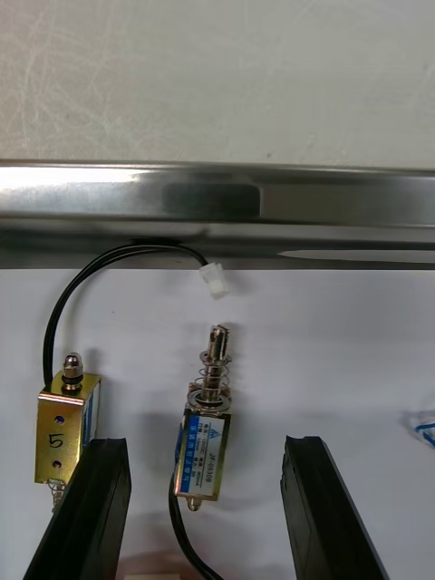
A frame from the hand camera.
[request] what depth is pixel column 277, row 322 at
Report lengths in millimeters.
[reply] 112 mm.
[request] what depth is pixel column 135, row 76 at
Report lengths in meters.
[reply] Roughly 0.100 m.
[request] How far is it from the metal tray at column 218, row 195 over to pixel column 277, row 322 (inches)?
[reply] It's about 2.0 in.
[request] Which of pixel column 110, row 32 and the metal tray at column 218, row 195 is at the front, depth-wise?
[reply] The metal tray at column 218, row 195, it seems.
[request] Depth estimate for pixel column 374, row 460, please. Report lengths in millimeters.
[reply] Maybe 122 mm.
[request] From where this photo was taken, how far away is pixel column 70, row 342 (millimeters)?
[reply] Close to 112 mm.
